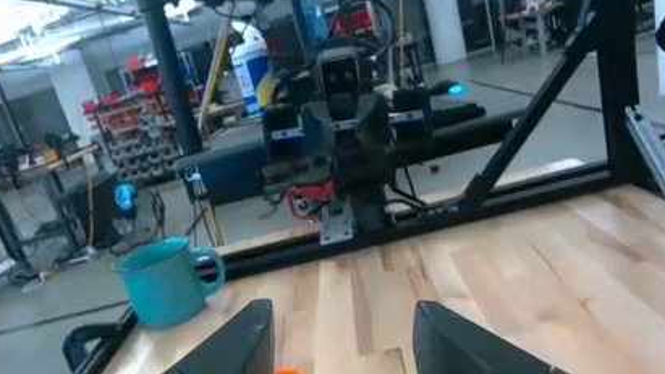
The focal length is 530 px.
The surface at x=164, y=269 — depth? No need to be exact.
57 cm
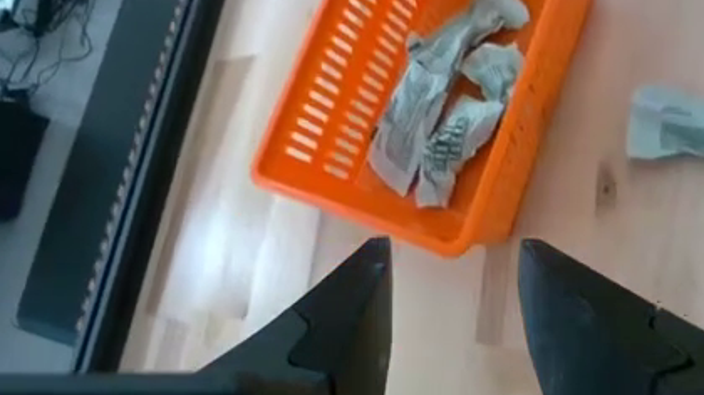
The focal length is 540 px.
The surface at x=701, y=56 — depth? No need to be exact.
20 cm
